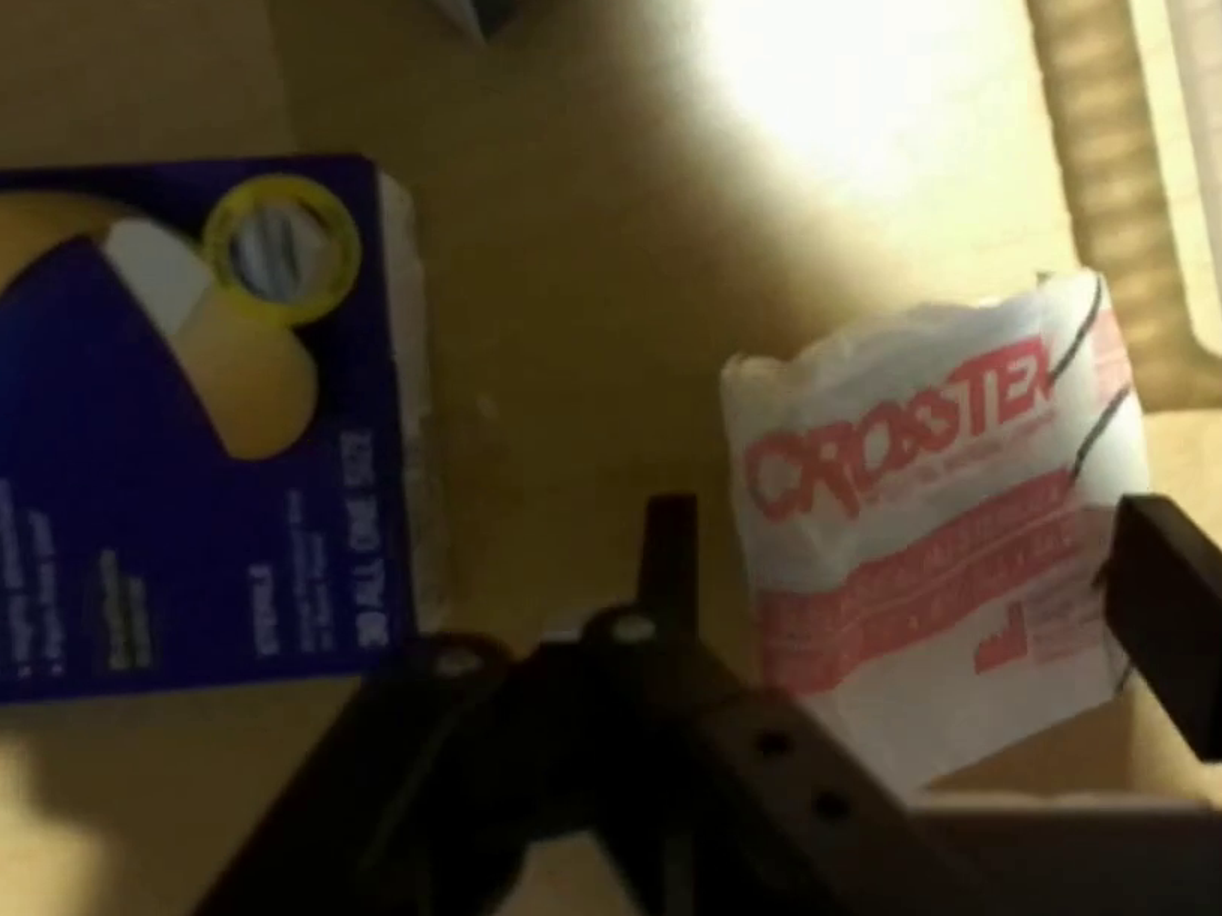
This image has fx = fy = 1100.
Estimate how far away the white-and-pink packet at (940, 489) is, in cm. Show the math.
Actual size ≈ 6.9 cm
Edge pixels: (902, 310), (997, 751)
Size in the image = √((997 - 902)² + (751 - 310)²) = 451 px
Distance from the camera = focal length × actual size / size in the image = 1100 × 6.9 / 451 = 16.8 cm
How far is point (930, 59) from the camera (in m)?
0.184
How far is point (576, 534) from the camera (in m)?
0.186
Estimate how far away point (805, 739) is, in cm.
9.5
